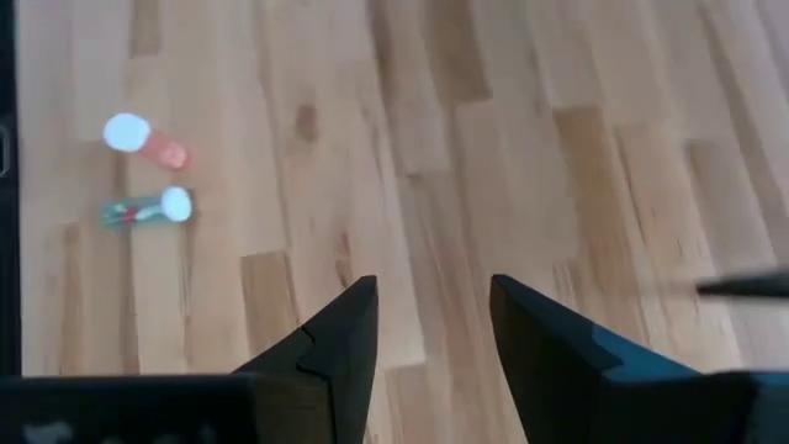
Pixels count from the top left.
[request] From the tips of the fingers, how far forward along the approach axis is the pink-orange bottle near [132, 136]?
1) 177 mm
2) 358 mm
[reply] 1) 177 mm
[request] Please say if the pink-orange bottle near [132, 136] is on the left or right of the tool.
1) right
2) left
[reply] 2) left
